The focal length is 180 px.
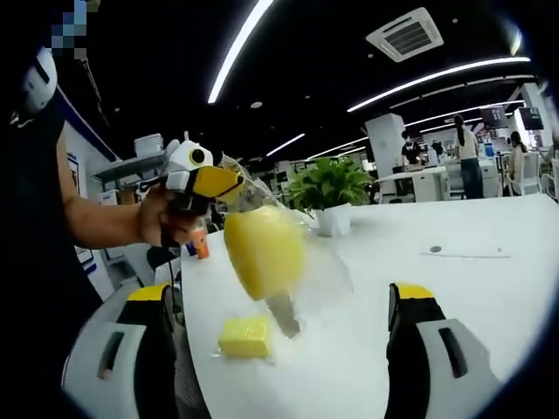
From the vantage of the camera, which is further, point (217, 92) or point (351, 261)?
point (217, 92)

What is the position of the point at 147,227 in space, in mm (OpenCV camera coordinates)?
(-207, 32, 230)

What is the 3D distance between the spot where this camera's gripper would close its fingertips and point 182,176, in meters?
0.151

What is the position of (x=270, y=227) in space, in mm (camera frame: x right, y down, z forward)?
(-7, 15, 129)

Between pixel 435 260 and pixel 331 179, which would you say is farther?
pixel 331 179

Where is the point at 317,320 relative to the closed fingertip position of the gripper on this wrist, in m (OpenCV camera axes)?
(0.058, 0.162, 0.170)

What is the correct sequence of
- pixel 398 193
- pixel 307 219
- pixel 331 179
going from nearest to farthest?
pixel 331 179, pixel 307 219, pixel 398 193

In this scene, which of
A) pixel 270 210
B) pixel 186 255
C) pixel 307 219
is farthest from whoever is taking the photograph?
pixel 307 219

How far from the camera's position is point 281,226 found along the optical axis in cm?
13.0

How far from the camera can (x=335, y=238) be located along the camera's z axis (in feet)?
2.424

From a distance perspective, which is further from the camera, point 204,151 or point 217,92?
point 217,92

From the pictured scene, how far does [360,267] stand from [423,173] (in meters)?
2.832

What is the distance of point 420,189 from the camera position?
2354 mm

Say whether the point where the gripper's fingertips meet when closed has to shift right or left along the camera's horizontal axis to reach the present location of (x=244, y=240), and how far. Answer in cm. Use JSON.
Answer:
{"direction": "left", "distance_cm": 3.8}

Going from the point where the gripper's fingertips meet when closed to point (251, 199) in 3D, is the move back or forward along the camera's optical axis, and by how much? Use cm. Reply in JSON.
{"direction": "forward", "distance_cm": 2.7}

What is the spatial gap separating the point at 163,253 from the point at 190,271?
34.42 inches

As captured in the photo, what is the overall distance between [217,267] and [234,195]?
65.3 cm

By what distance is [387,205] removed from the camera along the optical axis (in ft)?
3.454

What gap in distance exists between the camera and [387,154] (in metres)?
4.433

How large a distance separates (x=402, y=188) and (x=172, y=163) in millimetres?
4239

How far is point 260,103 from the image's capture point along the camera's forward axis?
11.259ft

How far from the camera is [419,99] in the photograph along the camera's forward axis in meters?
3.322

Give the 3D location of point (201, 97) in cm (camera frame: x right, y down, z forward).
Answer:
(-143.1, -197.0, 266.3)

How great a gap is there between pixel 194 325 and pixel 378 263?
49.9cm

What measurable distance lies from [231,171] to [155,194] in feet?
0.478

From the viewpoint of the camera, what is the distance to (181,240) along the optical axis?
0.237 metres

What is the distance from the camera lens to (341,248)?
61.9cm
